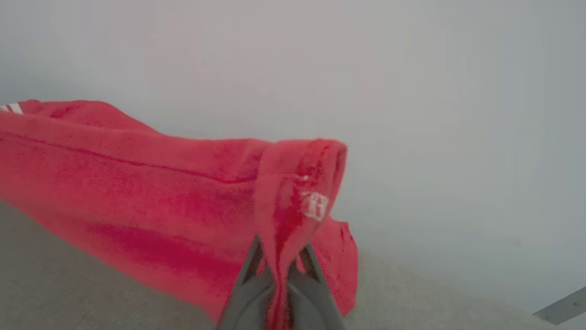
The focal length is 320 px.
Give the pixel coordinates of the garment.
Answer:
(118, 191)

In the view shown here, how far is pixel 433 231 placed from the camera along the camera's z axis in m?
0.430

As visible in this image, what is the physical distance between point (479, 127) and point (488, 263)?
226mm

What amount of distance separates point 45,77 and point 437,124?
0.520 metres

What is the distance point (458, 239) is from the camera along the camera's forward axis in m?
0.428

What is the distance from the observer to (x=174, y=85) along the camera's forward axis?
387mm

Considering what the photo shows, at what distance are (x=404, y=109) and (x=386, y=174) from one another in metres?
0.090

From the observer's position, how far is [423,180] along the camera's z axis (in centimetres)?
38.0

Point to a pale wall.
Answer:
(443, 73)

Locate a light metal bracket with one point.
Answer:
(573, 300)

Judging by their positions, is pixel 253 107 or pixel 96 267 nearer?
pixel 96 267

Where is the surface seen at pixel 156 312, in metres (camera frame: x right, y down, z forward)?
(-0.094, 0.102, 0.211)

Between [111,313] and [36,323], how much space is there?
0.154 feet

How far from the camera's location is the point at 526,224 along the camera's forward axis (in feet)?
1.260

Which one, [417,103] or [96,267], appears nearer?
[96,267]

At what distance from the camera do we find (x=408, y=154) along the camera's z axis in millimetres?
362

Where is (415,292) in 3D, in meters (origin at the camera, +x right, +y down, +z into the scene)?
(0.101, 0.106, 0.267)

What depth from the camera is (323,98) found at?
34.4cm

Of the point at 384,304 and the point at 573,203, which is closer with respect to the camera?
the point at 384,304

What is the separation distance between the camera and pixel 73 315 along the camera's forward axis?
0.198m
